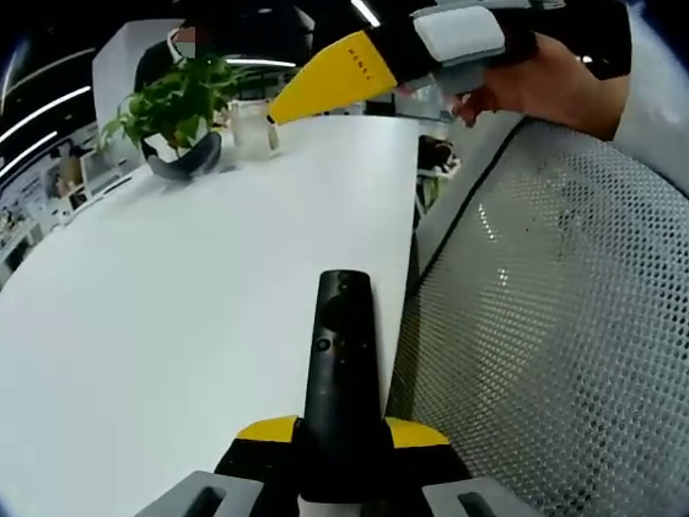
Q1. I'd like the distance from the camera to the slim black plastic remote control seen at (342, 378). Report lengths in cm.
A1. About 11.2 cm

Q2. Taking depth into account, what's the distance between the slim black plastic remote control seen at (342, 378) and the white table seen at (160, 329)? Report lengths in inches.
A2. About 6.3 in

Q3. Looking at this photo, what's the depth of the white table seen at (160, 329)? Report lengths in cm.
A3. About 16.7 cm

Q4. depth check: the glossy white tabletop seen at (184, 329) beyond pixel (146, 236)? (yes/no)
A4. No

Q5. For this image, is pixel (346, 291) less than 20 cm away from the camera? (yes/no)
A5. Yes

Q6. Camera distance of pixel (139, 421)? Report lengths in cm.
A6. About 10.3 cm

